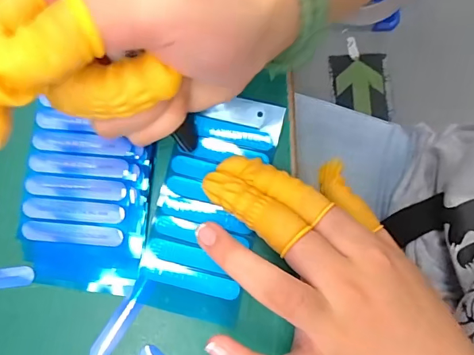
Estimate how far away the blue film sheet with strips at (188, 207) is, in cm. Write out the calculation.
Edges: (235, 99), (183, 315)
Real size ≈ 11.9 cm
Size in the image = √((235 - 183)² + (315 - 99)²) = 222 px
Focal length ≈ 430 px
Depth = focal length × real size / size in the image = 430 × 11.9 / 222 = 23.0 cm
